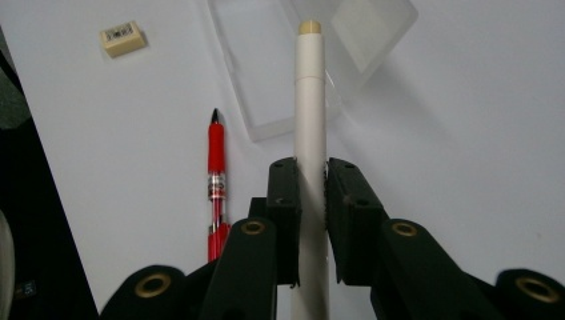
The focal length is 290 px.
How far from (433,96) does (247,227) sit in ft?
0.71

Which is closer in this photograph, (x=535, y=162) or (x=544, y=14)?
(x=535, y=162)

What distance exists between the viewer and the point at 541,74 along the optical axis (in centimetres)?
23.8

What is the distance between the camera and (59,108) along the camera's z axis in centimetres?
23.5

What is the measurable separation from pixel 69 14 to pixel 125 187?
208 millimetres

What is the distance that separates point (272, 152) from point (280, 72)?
0.248 feet

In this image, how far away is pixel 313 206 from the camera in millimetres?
94

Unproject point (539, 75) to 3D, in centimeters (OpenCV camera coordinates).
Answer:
(21.2, -7.0, 23.7)

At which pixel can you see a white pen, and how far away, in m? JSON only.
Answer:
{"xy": [309, 94], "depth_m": 0.101}

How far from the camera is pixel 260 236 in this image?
0.07 meters

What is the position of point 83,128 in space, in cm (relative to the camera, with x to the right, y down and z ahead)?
(-15.6, -2.4, 22.6)

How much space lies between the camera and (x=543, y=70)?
0.24m

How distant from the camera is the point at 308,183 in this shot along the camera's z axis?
9.5cm

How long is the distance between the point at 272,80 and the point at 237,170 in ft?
0.28

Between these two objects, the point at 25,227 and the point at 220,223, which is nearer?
the point at 220,223

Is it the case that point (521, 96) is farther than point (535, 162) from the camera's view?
Yes

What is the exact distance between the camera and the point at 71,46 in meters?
0.27

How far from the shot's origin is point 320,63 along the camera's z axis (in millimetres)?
104
